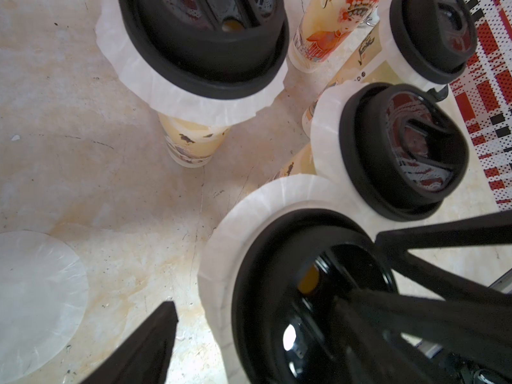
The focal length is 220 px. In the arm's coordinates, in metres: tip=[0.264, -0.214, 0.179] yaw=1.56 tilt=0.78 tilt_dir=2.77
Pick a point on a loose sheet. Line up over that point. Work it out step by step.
Loose sheet: pixel (7, 306)
Where the gripper would land: (251, 311)
Gap right in the picture ≈ -0.172 m
Gap up in the picture ≈ -0.020 m (measured parallel to the ground, though from here the point appears above the landing spot)
Picture right, in the arm's axes = (cos(yaw), sin(yaw)) = (cos(1.56), sin(1.56)) = (0.011, 1.000)
Picture up, in the arm's axes = (-sin(yaw), cos(yaw)) = (-1.000, 0.011)
Move = gap right × picture right + gap up × picture up = -0.172 × (0.011, 1.000) + (-0.020) × (-1.000, 0.011) = (0.018, -0.172) m
Target = tip + move = (0.264, -0.214) + (0.018, -0.172) = (0.282, -0.386) m
Length of the move = √(0.018² + (-0.172)²) = 0.173 m
Lined up before the move (within 0.02 m)? 0.173 ≥ 0.02, so no
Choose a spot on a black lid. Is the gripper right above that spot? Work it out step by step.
Black lid: pixel (274, 265)
Where the gripper would land: (251, 311)
Gap right in the picture ≈ 0.006 m
Gap up in the picture ≈ 0.019 m
Picture right, in the arm's axes = (cos(yaw), sin(yaw)) = (cos(1.56), sin(1.56)) = (0.011, 1.000)
Picture up, in the arm's axes = (-sin(yaw), cos(yaw)) = (-1.000, 0.011)
Move = gap right × picture right + gap up × picture up = 0.006 × (0.011, 1.000) + 0.019 × (-1.000, 0.011) = (-0.019, 0.006) m
Target = tip + move = (0.264, -0.214) + (-0.019, 0.006) = (0.245, -0.208) m
Length of the move = √((-0.019)² + 0.006²) = 0.01992 m
Lined up (within 0.02 m)? 0.01992 < 0.02, so yes
